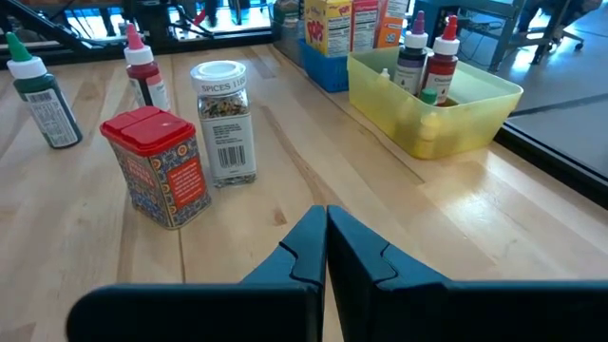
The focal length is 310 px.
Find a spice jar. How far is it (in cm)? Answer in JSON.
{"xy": [218, 76], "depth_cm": 23.9}
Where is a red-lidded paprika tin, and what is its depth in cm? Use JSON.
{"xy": [150, 137], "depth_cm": 21.6}
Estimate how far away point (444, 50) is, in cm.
35.9
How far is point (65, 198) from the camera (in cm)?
28.5
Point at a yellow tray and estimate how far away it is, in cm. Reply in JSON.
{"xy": [435, 132], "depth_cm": 30.9}
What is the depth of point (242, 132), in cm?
26.7
